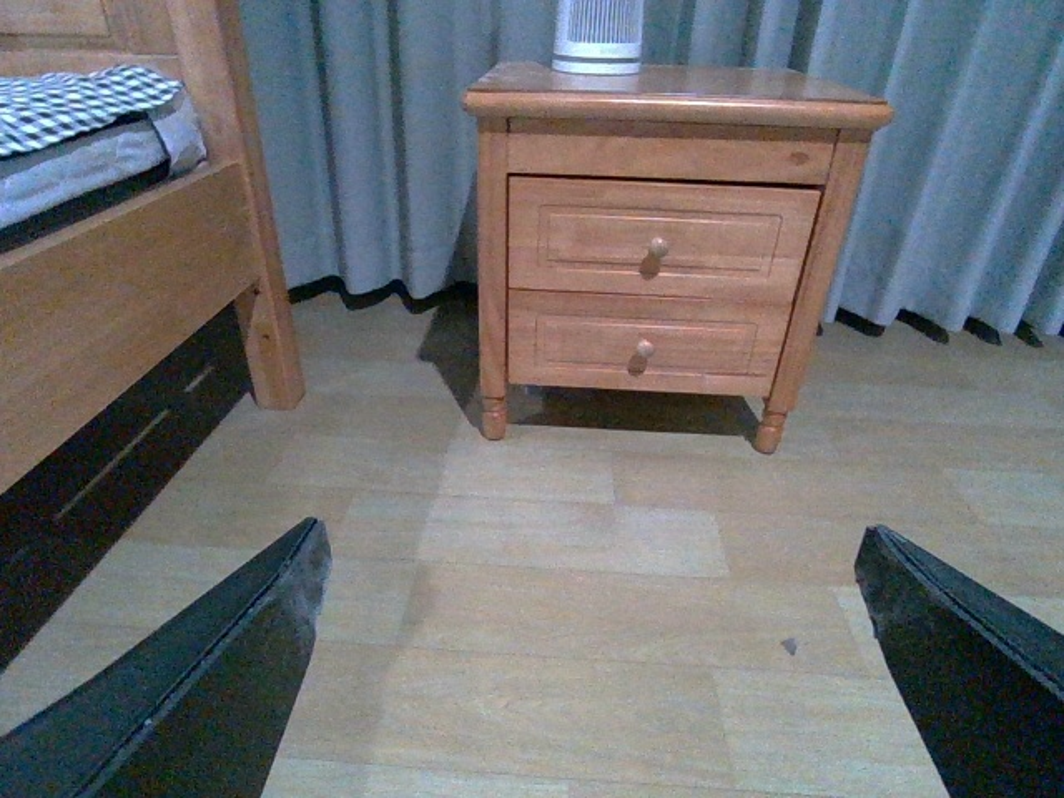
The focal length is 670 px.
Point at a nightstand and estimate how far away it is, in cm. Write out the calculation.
Pixel: (662, 206)
Edges: (479, 251), (833, 263)
Span in pixels = sqrt((833 - 479)^2 + (263 - 251)^2) = 354 px
Physical span: about 43.5 cm
Depth = focal length * physical span / span in pixels = 670 * 43.5 / 354 = 82.3 cm
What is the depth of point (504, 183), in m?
0.788
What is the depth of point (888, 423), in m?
1.075
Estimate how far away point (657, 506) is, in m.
0.888
